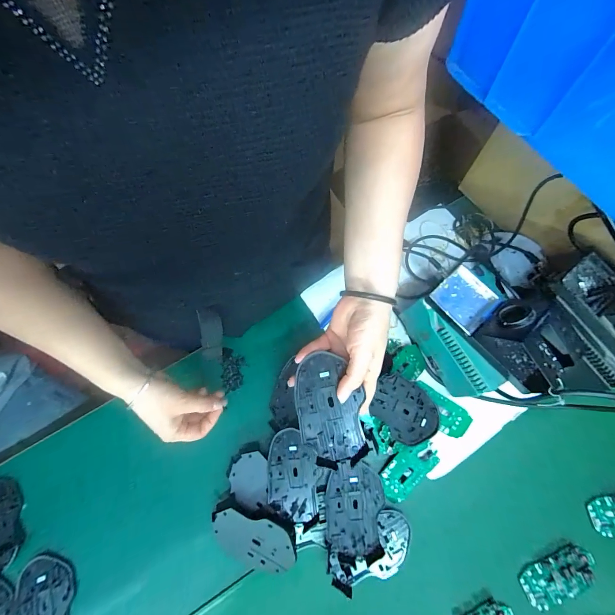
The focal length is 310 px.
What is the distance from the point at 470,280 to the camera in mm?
416

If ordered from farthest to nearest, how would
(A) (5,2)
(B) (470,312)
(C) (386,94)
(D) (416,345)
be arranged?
1. (D) (416,345)
2. (B) (470,312)
3. (C) (386,94)
4. (A) (5,2)

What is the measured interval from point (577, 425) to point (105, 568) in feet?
2.402

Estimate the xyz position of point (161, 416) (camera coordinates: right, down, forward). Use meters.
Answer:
(-0.178, 0.132, 0.383)

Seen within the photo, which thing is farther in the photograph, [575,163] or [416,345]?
[416,345]

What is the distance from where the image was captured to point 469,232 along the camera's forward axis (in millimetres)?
542

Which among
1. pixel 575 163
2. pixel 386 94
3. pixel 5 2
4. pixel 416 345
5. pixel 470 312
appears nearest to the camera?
pixel 5 2

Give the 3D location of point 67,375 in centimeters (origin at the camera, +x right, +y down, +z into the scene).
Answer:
(-55.5, 15.6, 72.2)

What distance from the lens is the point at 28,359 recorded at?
68.7 centimetres

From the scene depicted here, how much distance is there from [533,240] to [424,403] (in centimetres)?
33.0

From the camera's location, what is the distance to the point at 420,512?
46.0 centimetres

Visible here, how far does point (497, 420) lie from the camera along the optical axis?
460 millimetres

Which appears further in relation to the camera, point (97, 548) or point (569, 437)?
point (569, 437)

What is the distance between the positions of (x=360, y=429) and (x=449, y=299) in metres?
0.202

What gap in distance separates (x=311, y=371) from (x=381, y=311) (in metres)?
0.101

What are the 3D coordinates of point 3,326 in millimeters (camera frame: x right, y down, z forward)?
(-306, 18, 312)

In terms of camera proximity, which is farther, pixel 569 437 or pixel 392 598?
pixel 569 437

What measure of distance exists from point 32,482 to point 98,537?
125 mm

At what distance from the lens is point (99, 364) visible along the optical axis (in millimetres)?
353

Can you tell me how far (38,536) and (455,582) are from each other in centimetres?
56.3

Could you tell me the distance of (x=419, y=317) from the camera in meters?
0.437

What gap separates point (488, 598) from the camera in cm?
40.6

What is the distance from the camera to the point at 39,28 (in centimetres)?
11.7
